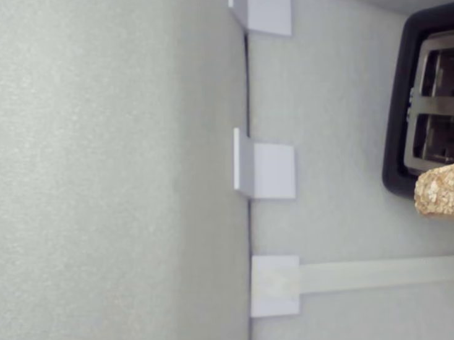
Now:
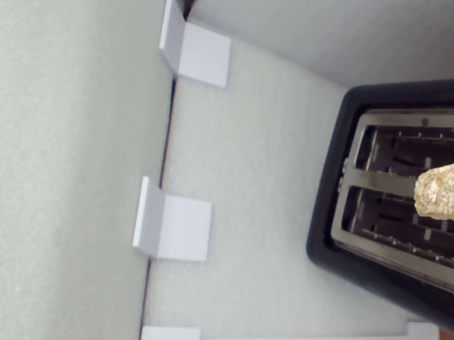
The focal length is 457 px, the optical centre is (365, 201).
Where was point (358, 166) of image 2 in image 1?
[424, 94]
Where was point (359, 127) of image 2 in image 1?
[421, 55]
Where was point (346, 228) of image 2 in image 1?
[417, 155]
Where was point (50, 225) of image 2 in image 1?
[168, 176]
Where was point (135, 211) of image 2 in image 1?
[232, 158]
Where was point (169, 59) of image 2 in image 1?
[239, 16]
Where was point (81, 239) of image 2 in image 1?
[194, 186]
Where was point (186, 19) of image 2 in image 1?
out of view
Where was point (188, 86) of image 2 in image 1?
[258, 40]
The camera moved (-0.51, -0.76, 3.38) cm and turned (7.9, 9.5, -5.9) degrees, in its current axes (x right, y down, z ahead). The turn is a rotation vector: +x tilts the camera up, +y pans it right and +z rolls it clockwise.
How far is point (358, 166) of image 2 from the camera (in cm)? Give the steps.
Match in image 1: (424, 94)
Lens distortion: small
Without the rotation = (424, 94) rotated by (-7.9, -9.5, 5.9) degrees = (355, 162)
Disparity in y = 162 − 166 = -4 px, too small to triangulate
Depth ≈ 53.2 cm
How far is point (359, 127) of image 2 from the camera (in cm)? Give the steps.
Match in image 1: (421, 55)
Lens distortion: small
Without the rotation = (421, 55) rotated by (-7.9, -9.5, 5.9) degrees = (355, 125)
Disparity in x = 355 − 359 = -4 px, too small to triangulate
Depth ≈ 53.9 cm
